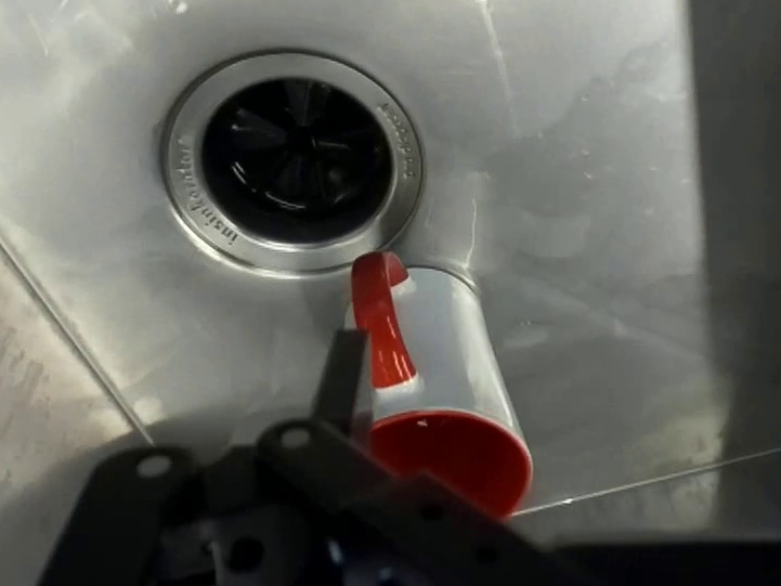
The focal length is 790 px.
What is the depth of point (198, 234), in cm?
38.0
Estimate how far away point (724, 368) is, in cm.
46.0
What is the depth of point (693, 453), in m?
0.50
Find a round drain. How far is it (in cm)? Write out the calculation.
Pixel: (291, 148)
Opposite edges: (165, 161), (420, 161)
Apparent size = 420 - 165 = 255 px
Physical size ≈ 11.5 cm
Distance = focal length · physical size / apparent size = 790 · 11.5 / 255 = 35.6 cm
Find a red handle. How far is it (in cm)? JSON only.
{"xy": [378, 271], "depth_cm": 32.6}
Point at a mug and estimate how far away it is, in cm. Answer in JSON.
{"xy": [446, 430], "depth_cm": 33.8}
